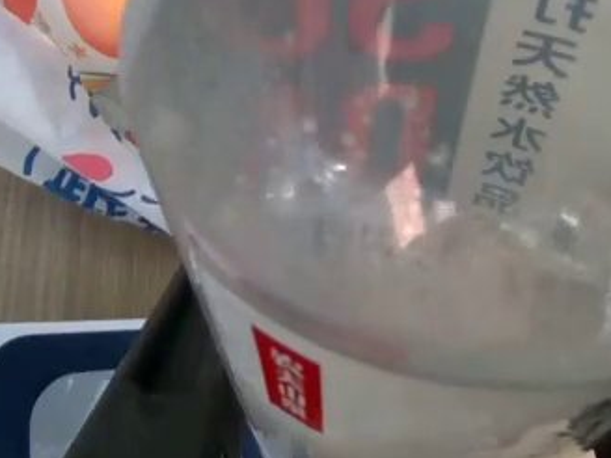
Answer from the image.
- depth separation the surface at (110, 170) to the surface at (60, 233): 5.0 centimetres
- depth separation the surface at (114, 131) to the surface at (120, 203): 3.9 centimetres
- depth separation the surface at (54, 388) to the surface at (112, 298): 8.5 centimetres
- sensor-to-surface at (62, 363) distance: 15.6 centimetres
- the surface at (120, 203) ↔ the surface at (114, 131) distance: 4.5 centimetres
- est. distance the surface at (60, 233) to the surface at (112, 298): 3.2 centimetres
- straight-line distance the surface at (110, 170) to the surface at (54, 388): 6.1 centimetres
